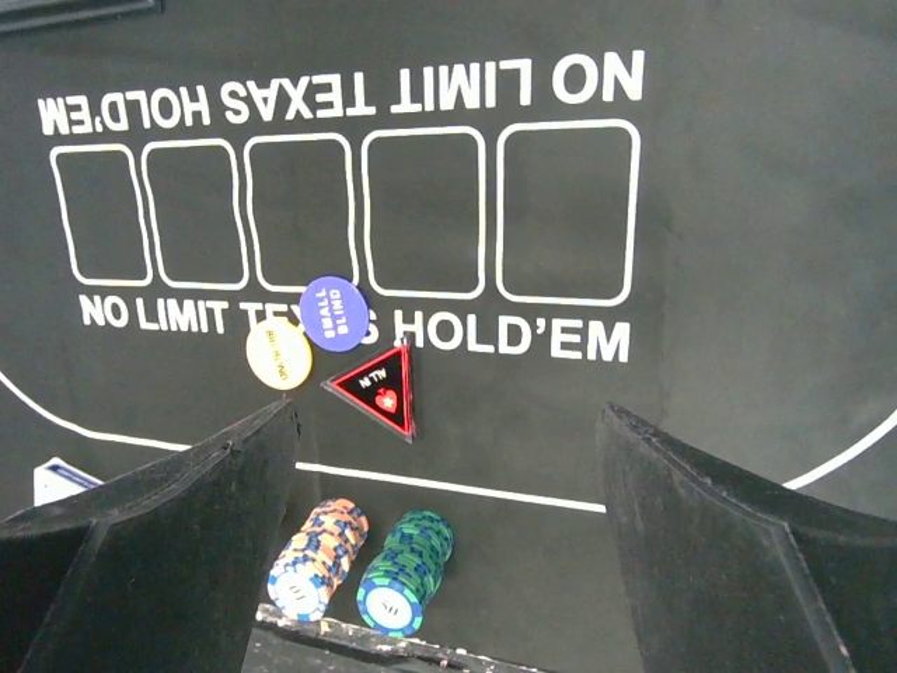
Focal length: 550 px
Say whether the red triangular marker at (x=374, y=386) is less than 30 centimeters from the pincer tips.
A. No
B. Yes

B

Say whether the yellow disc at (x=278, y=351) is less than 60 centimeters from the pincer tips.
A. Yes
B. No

A

